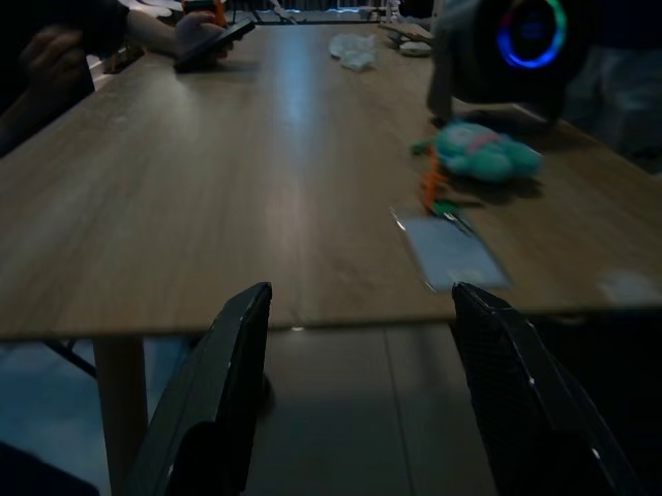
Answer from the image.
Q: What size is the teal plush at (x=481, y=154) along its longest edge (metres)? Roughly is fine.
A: 0.10 metres
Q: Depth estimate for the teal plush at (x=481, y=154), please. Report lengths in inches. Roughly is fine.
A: 15 inches
